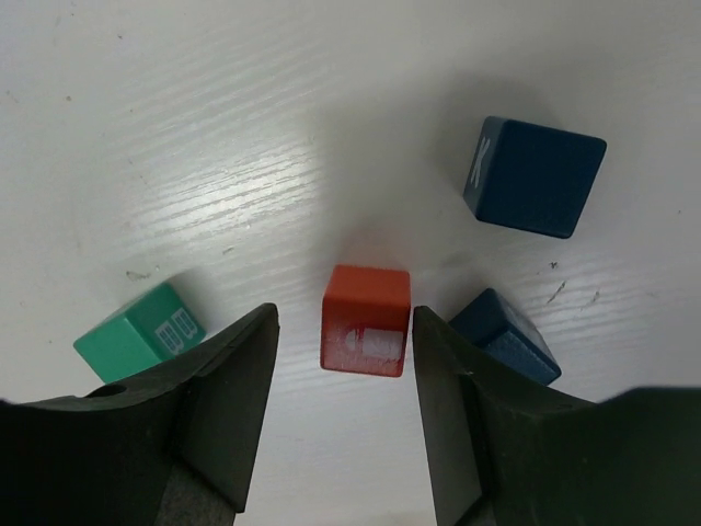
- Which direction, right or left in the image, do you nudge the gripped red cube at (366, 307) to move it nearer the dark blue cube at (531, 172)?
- Right
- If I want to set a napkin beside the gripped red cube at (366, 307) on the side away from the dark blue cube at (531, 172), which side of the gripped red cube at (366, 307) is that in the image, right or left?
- Left
